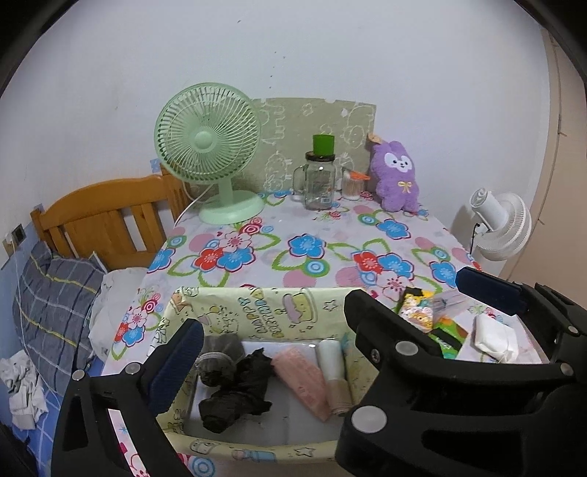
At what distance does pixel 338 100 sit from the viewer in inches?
20.15

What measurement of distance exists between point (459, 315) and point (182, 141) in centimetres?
57.6

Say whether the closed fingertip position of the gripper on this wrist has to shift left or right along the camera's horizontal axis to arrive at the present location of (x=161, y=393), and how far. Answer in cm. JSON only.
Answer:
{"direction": "left", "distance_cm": 5.3}

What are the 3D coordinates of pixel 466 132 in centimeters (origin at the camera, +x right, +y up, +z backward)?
(61.9, 45.0, -54.9)

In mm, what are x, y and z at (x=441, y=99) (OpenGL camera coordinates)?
(474, 511, -486)

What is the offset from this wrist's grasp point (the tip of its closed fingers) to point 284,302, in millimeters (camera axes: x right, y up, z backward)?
(-10, -10, -88)

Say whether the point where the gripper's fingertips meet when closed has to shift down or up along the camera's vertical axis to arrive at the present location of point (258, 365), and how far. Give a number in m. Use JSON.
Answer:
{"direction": "down", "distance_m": 0.076}

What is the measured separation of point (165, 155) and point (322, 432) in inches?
20.28

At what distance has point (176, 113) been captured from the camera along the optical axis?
31.4cm

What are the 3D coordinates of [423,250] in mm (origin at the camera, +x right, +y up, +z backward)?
(273, 13, -428)

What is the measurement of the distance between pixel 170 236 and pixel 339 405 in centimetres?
49.2

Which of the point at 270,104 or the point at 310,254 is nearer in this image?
the point at 310,254

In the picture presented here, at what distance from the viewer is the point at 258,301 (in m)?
0.218

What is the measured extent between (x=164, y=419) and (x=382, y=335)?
198 mm

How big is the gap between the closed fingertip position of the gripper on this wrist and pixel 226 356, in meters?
0.115

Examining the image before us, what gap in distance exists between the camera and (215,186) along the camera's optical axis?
0.631 meters

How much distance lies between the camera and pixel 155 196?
1.922 ft

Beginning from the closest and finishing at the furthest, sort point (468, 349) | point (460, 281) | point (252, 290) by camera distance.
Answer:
point (460, 281) < point (252, 290) < point (468, 349)

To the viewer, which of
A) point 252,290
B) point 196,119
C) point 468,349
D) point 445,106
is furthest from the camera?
point 445,106

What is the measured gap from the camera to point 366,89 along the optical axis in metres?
0.489

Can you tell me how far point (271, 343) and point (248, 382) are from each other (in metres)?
0.062

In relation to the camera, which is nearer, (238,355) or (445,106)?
(238,355)

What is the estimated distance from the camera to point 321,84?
0.480 meters

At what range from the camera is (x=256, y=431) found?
0.176 meters

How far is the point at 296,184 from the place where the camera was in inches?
25.46

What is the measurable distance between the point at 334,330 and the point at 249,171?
0.536 metres

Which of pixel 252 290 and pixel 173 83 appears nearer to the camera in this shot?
pixel 252 290
